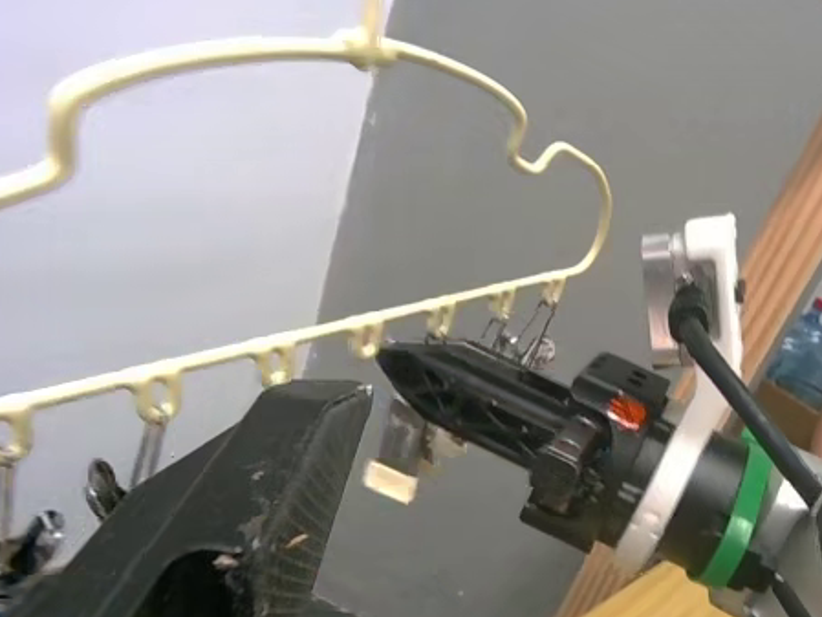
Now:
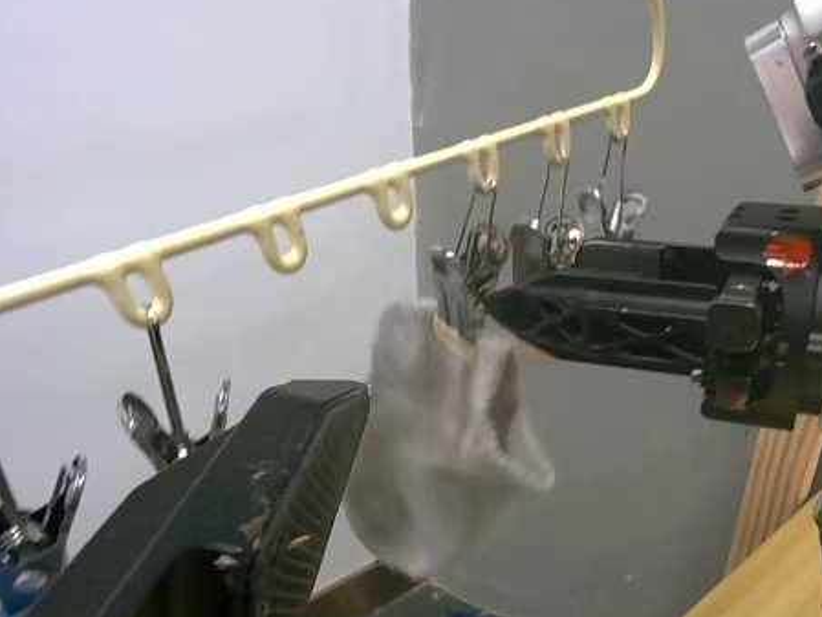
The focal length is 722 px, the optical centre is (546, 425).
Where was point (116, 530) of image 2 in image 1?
on the gripper
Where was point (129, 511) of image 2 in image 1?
on the gripper
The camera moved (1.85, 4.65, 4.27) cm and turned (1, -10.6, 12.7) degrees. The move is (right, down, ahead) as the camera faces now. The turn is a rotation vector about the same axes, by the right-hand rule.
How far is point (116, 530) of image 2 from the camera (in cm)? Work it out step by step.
Match in image 1: it moves with the camera, so can't triangulate
Estimated depth ≈ 6.5 cm
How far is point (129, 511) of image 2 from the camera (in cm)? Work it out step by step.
Match in image 1: it moves with the camera, so can't triangulate
Estimated depth ≈ 6.6 cm
